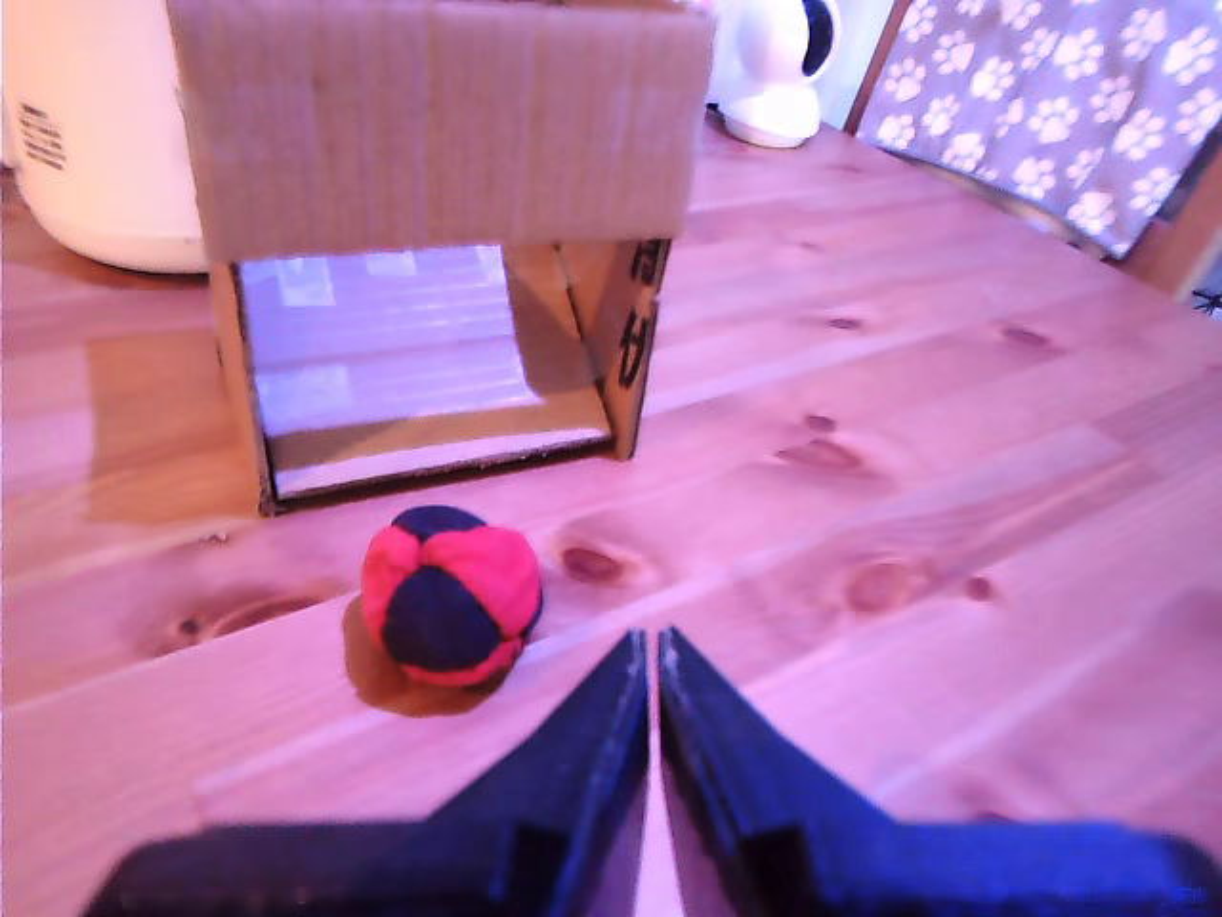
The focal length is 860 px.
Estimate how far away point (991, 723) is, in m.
0.274
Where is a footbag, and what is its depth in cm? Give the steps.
Pixel: (451, 597)
Edges: (363, 570), (533, 626)
Apparent size = √((533 − 363)² + (626 − 570)²) = 179 px
True size ≈ 5.2 cm
Distance = focal length × true size / apparent size = 860 × 5.2 / 179 = 25.0 cm
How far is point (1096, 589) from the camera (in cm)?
32.8
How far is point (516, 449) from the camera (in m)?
0.336
